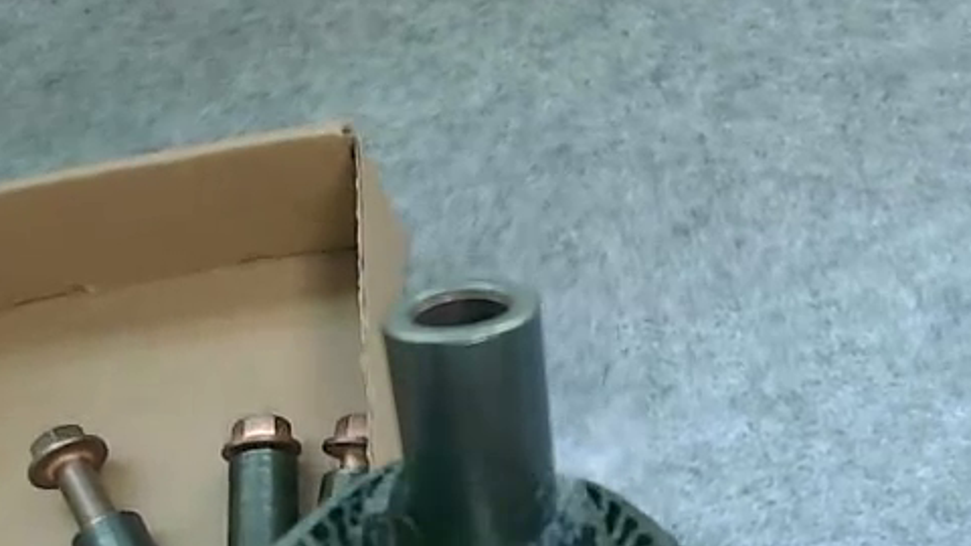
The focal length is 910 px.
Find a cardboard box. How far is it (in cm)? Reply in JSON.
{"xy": [148, 300], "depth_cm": 28.0}
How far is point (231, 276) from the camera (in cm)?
28.0
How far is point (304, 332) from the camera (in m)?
0.268
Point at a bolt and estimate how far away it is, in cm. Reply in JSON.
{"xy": [67, 456], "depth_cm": 24.0}
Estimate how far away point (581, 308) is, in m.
0.263
